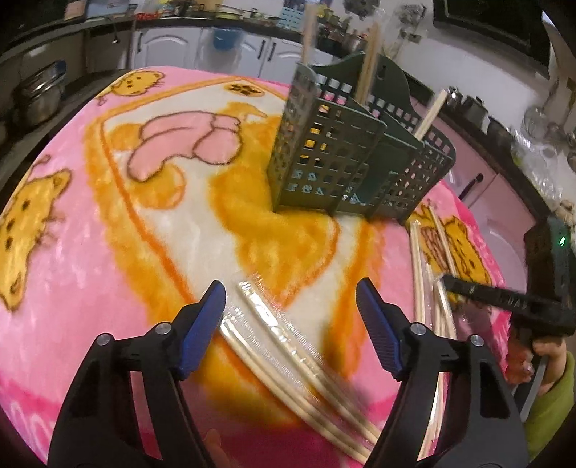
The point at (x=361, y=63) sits 161 millimeters from the camera.
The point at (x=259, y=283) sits 154 millimeters from the camera.
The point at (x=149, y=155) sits 197 millimeters from the camera.
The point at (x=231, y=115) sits 302 millimeters from the camera.
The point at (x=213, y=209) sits 180 millimeters from the camera.
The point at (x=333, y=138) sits 153 millimeters from the camera.
